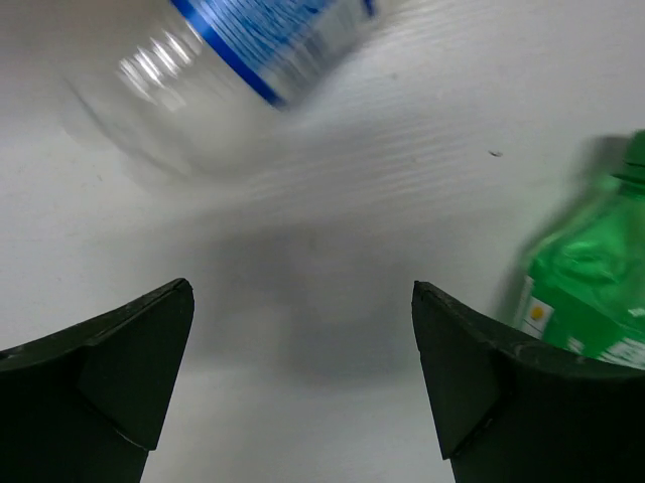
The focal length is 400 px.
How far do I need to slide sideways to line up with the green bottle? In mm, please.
105 right

